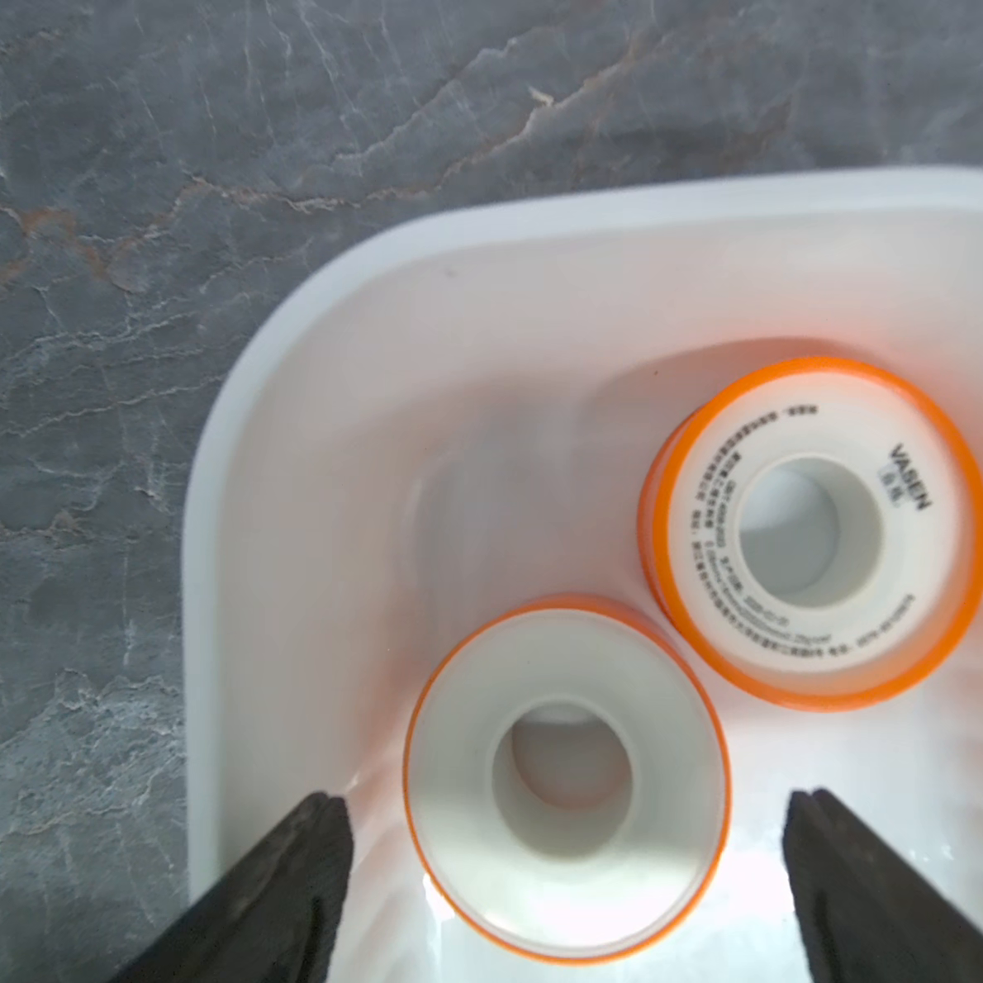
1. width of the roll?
Approx. 6.9 centimeters
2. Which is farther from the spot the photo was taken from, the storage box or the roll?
The roll
